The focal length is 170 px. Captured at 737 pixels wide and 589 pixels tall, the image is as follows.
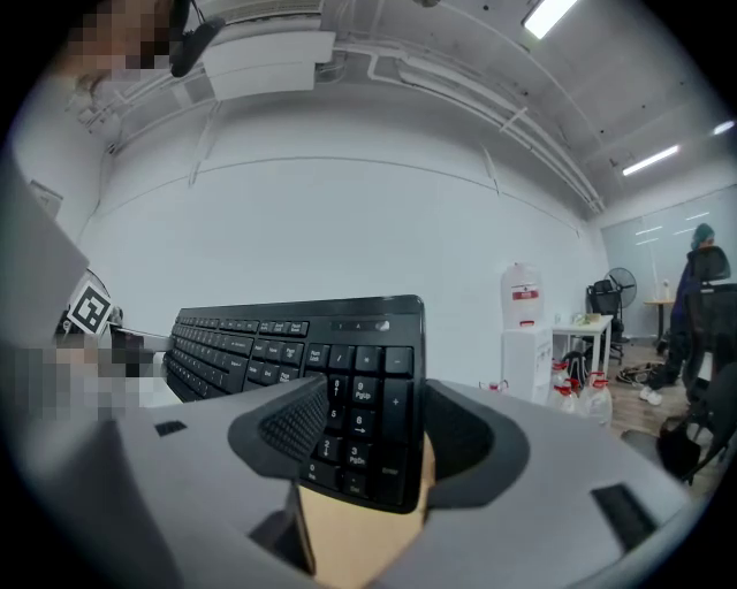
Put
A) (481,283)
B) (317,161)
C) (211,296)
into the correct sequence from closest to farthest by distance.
(211,296) < (317,161) < (481,283)

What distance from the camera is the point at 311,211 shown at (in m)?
0.968

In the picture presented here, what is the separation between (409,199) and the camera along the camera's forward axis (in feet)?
3.652

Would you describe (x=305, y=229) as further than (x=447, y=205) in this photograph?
No

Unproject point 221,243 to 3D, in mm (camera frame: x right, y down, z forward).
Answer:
(-887, -319, 839)

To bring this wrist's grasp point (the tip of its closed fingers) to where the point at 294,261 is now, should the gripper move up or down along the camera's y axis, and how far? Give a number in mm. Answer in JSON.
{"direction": "up", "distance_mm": 247}

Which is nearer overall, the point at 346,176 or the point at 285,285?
the point at 285,285

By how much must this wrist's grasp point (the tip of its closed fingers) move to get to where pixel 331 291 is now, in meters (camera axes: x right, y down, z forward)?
(-0.206, -0.079, 0.837)

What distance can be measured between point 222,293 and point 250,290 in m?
0.178

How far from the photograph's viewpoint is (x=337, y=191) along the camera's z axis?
101.6cm

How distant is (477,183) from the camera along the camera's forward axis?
1293 millimetres

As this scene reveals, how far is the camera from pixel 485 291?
1163 millimetres

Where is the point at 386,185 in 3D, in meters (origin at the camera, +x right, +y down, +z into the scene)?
(0.114, -0.768, 1.090)

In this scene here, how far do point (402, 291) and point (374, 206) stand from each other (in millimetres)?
577

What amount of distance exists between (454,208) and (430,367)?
1167 millimetres

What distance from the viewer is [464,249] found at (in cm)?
116.0

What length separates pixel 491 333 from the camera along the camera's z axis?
3.740 ft

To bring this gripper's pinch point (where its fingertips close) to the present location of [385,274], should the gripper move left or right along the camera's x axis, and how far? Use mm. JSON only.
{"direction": "right", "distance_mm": 97}

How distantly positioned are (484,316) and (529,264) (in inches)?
21.49

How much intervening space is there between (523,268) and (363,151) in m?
1.485

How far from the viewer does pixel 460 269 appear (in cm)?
113.1

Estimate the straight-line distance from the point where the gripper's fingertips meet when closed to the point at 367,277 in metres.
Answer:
0.901

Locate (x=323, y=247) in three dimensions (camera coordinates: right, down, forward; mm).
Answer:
(-268, -277, 960)

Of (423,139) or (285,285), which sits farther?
(423,139)

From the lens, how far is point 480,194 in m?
1.280

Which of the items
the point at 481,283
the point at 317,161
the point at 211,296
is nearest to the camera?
the point at 211,296

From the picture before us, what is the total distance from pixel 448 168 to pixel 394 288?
47.60 inches
